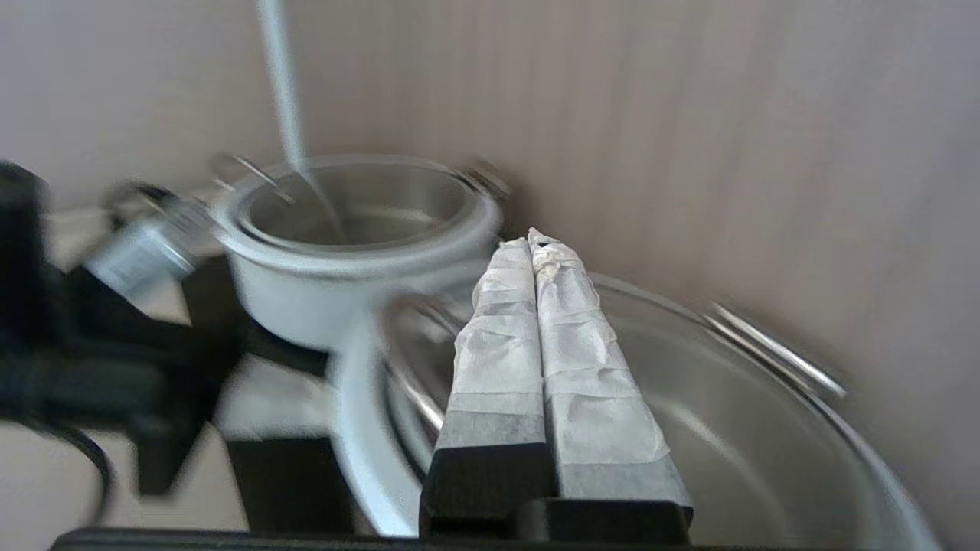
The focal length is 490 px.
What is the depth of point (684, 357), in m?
0.440
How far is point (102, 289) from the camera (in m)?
0.234
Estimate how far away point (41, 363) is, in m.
0.231
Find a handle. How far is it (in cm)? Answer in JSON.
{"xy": [730, 324], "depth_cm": 44.0}
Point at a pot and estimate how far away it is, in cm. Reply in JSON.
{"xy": [416, 211], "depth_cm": 74.4}
